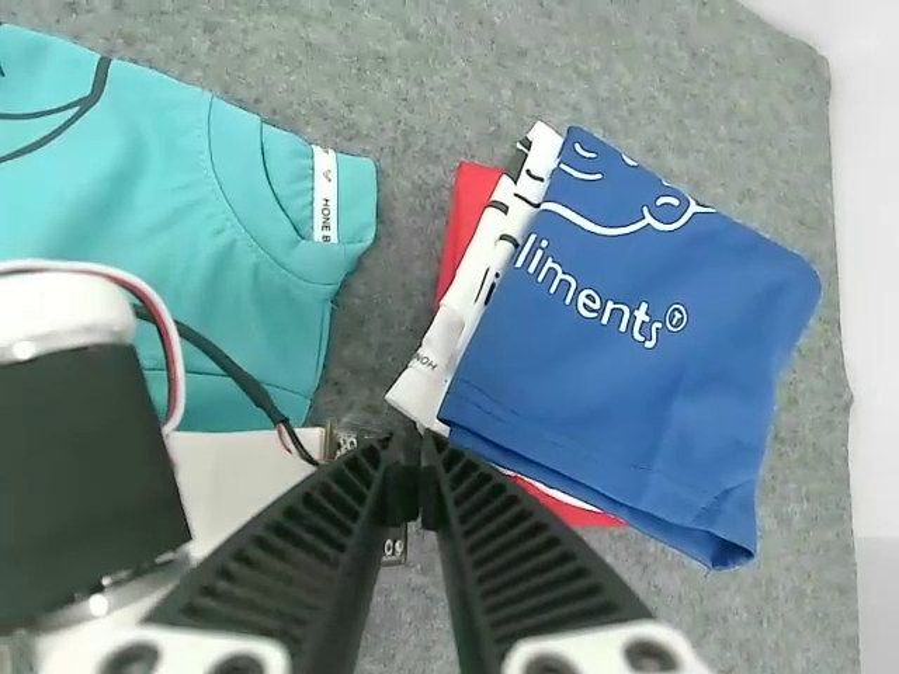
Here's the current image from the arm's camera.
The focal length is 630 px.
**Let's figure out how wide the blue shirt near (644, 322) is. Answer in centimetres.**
Roughly 14.0 centimetres

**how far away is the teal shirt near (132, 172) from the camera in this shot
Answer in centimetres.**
Roughly 26.2 centimetres

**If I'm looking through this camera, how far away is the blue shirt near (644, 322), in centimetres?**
Roughly 29.2 centimetres

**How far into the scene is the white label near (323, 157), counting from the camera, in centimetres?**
Roughly 28.9 centimetres

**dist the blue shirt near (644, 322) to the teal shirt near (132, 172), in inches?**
Roughly 9.1 inches

